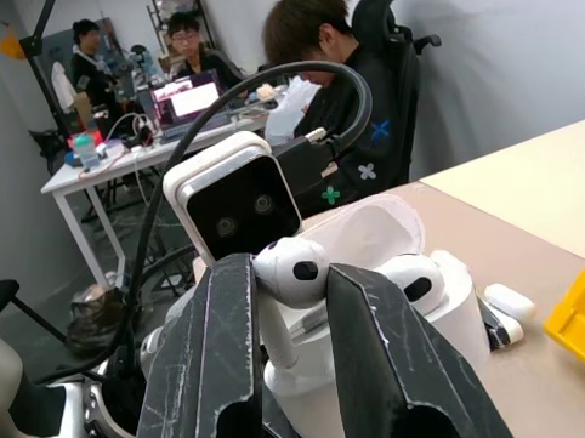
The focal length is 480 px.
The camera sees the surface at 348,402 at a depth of 8.0 cm.
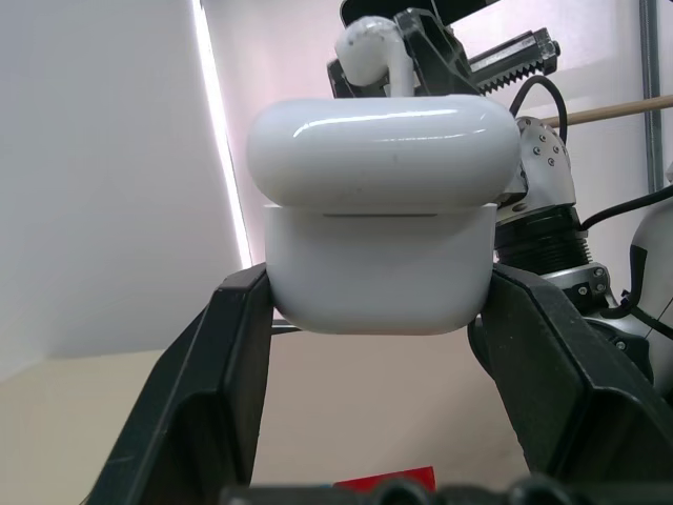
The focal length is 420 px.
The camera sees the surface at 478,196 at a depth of 7.2 cm.
